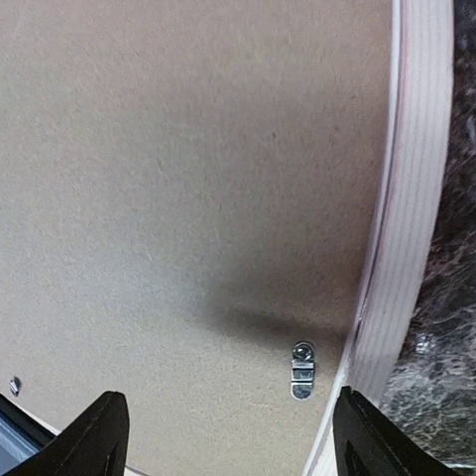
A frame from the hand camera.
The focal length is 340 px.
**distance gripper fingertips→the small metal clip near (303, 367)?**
~38 mm

